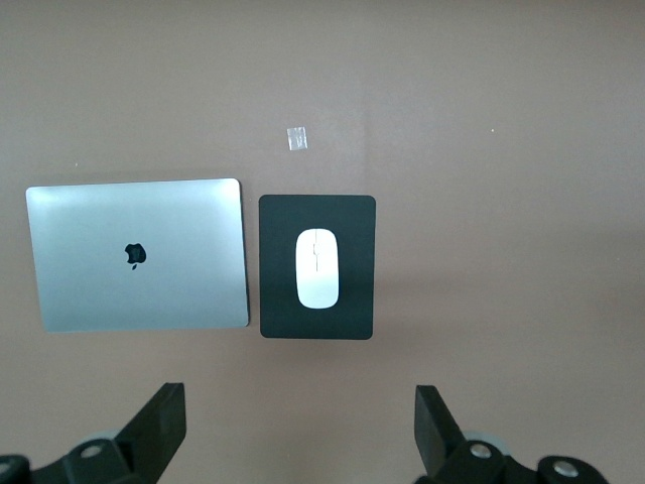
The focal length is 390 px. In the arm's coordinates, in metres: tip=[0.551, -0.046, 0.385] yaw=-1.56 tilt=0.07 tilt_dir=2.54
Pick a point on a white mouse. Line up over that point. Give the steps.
White mouse: pixel (316, 247)
Spot straight below the gripper: (329, 252)
Error right in the image ≈ -0.017 m
Error up in the image ≈ 0.006 m
Image right, in the arm's axes = (cos(yaw), sin(yaw)) = (cos(-1.56), sin(-1.56)) = (0.011, -1.000)
Image up, in the arm's axes = (-sin(yaw), cos(yaw)) = (1.000, 0.011)
Move = error right × image right + error up × image up = -0.017 × (0.011, -1.000) + 0.006 × (1.000, 0.011) = (0.006, 0.017) m
New position = tip + move = (0.551, -0.046) + (0.006, 0.017) = (0.557, -0.029) m
Length of the move = √(0.006² + 0.017²) = 0.018 m
Lined up already (within 0.02 m)? 0.018 < 0.02, so yes
